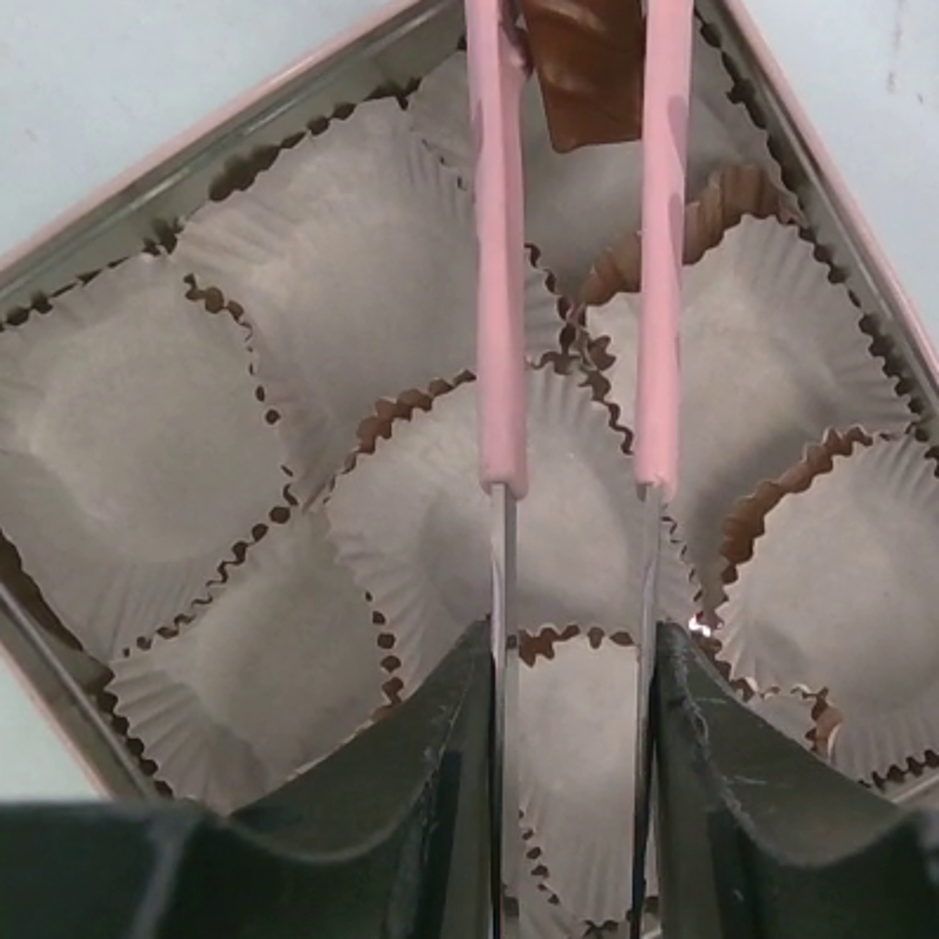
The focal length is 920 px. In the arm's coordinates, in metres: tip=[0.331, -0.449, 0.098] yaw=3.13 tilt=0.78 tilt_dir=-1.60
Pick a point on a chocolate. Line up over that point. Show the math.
Chocolate: pixel (583, 5)
Spot straight below the gripper: (577, 587)
Error right in the image ≈ 0.002 m
Error up in the image ≈ 0.101 m
Image right, in the arm's axes = (cos(yaw), sin(yaw)) = (cos(3.13), sin(3.13)) = (-1.000, 0.012)
Image up, in the arm's axes = (-sin(yaw), cos(yaw)) = (-0.012, -1.000)
Move = error right × image right + error up × image up = 0.002 × (-1.000, 0.012) + 0.101 × (-0.012, -1.000) = (-0.003, -0.101) m
New position = tip + move = (0.331, -0.449) + (-0.003, -0.101) = (0.328, -0.550) m
Length of the move = √((-0.003)² + (-0.101)²) = 0.101 m
Lined up before the move (within 0.02 m)? 0.101 ≥ 0.02, so no
